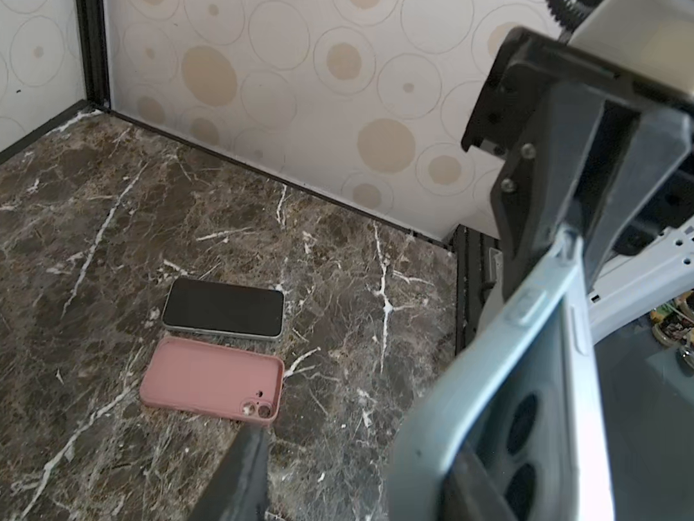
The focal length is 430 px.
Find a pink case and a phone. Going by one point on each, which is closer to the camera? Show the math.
Pink case: at (209, 379), depth ≈ 48.8 cm
Phone: at (205, 307), depth ≈ 54.8 cm
Compare the depths: 48.8 < 54.8
Answer: pink case
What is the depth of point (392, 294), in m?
0.66
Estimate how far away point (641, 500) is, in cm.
53.5
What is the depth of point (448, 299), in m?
0.68
